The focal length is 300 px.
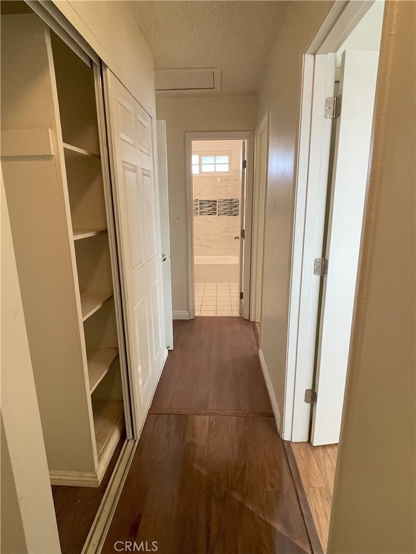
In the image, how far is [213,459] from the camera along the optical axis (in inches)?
66.5

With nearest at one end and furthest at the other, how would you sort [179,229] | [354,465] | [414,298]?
[414,298], [354,465], [179,229]

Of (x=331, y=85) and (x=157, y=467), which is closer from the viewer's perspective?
(x=331, y=85)

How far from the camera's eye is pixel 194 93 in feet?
9.89

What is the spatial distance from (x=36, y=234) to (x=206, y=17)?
1589 mm

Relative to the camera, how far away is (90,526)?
133cm

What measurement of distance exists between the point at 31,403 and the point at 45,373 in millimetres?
693

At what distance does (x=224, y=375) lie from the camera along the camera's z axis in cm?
250

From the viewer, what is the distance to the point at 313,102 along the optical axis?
1.35 metres

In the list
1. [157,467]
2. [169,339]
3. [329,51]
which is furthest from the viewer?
[169,339]

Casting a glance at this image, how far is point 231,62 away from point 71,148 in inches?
67.4

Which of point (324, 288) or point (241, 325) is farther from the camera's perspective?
point (241, 325)

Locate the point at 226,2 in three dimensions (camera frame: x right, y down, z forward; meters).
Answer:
(0.10, -1.47, 1.60)

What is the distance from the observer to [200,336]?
3.20 m

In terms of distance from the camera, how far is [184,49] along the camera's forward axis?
211cm

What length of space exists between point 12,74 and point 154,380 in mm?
1948

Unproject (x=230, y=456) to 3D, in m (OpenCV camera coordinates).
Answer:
(0.13, 1.03, 1.71)

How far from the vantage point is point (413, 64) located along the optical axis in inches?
23.0

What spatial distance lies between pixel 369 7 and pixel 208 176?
4.82 meters

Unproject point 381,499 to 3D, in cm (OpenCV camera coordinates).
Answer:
(41, 53, 71)

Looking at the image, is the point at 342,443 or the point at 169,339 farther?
the point at 169,339

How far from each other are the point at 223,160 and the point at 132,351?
477 centimetres

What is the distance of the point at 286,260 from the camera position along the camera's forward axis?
65.4 inches
